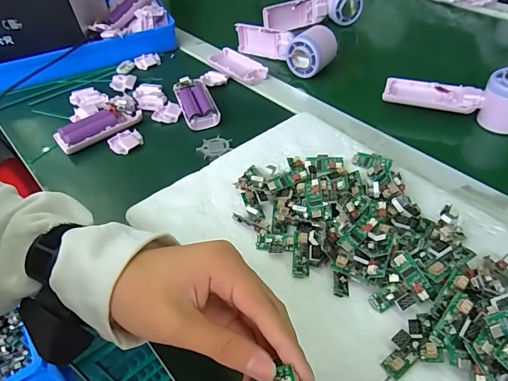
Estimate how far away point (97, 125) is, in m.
0.46
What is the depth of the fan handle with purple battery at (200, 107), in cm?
50.0
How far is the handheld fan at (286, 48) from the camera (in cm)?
56.3
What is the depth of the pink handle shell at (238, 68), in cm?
55.9
